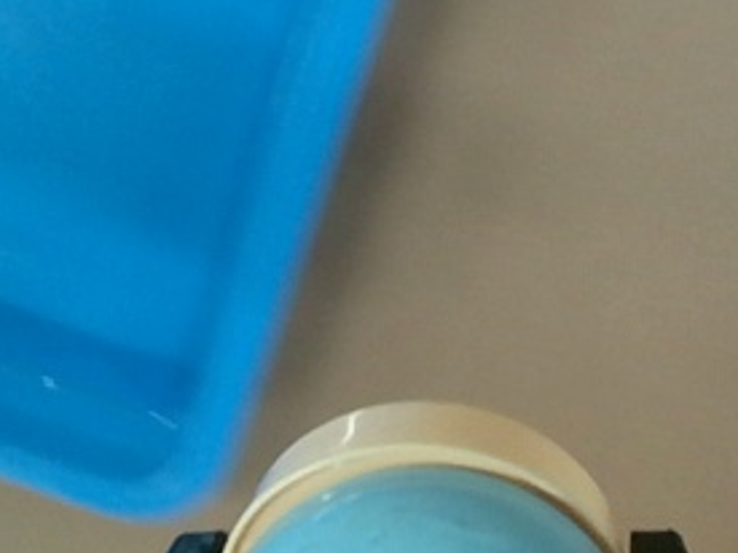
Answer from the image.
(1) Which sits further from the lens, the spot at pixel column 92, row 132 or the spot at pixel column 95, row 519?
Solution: the spot at pixel column 95, row 519
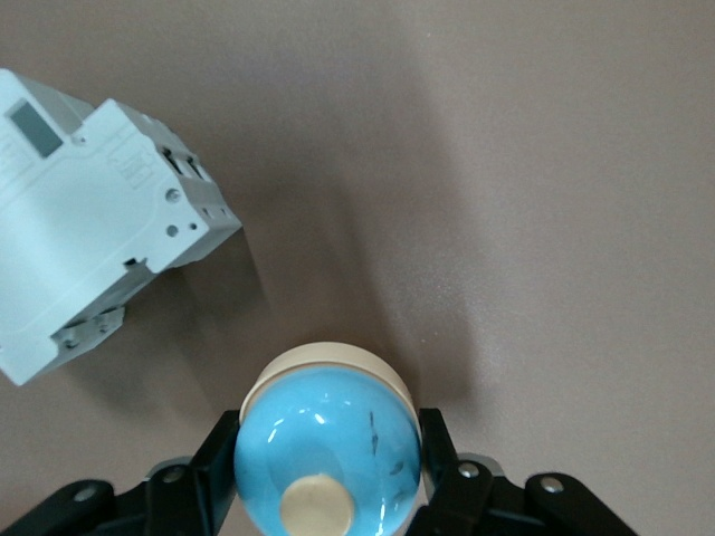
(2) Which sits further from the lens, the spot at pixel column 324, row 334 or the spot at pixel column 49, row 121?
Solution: the spot at pixel column 324, row 334
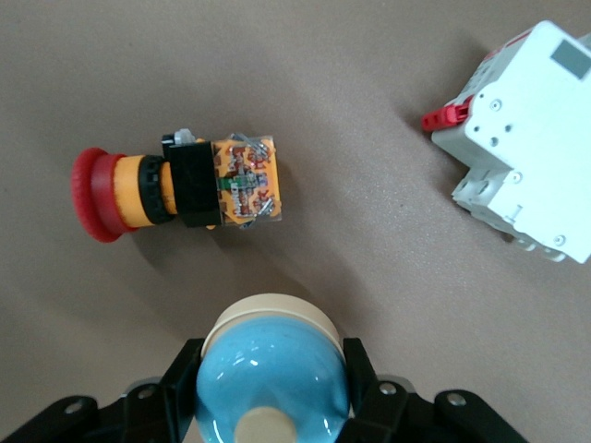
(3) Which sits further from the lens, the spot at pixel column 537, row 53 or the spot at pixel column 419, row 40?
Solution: the spot at pixel column 419, row 40
